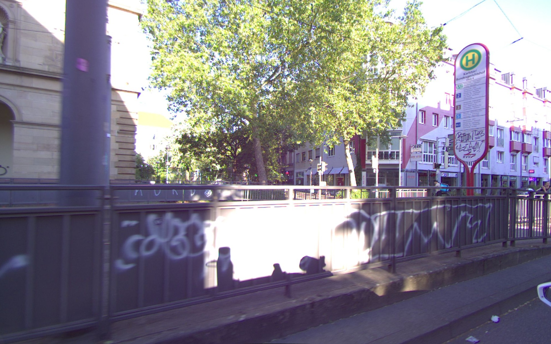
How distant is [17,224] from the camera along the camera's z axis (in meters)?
7.61

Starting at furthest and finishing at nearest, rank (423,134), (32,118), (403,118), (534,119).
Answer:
(534,119)
(423,134)
(403,118)
(32,118)

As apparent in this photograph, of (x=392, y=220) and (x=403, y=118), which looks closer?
(x=392, y=220)

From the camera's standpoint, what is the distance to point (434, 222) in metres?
3.73

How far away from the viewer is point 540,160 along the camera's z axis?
49.2 metres

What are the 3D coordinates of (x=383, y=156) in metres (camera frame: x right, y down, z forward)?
(11.07, -1.82, 29.54)

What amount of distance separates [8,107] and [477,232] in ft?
74.0

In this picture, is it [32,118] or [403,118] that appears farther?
[403,118]

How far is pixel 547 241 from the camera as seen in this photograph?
5446 mm

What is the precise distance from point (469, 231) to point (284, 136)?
41.6 meters

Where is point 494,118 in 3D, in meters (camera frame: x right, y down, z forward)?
(31.17, -7.65, 40.54)

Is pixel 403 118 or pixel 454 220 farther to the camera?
pixel 403 118

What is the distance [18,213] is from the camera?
8040 mm

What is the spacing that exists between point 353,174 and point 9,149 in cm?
2850

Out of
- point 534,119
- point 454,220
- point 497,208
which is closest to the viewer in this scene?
point 454,220

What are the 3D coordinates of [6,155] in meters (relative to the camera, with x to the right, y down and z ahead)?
(-15.60, -1.03, 16.27)

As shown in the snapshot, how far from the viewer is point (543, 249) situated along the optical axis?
17.1 feet

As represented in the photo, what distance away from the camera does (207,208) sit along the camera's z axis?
10781 mm

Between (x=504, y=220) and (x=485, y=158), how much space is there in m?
43.2

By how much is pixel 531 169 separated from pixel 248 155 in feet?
161

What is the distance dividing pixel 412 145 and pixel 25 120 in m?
31.3

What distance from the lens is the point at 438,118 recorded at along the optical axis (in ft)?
110

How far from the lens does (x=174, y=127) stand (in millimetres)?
67875
